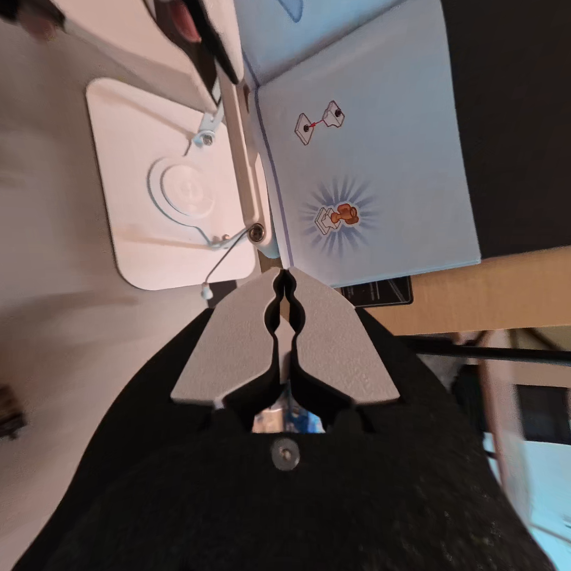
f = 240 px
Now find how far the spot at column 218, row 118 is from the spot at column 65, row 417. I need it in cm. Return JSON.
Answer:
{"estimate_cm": 33.5}
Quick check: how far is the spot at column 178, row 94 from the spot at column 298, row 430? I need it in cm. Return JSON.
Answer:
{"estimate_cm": 37.5}
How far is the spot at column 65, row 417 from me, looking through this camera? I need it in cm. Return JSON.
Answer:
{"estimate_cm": 20.5}
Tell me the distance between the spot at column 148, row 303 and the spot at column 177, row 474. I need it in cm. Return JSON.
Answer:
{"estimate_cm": 24.6}
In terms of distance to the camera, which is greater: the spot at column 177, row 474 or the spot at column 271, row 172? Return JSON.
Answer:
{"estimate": "spot at column 271, row 172"}
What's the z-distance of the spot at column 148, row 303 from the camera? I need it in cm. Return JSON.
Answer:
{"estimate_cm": 25.7}
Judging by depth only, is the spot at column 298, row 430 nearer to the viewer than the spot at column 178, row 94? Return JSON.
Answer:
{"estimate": false}
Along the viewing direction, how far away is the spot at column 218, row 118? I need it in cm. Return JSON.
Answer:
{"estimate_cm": 27.9}
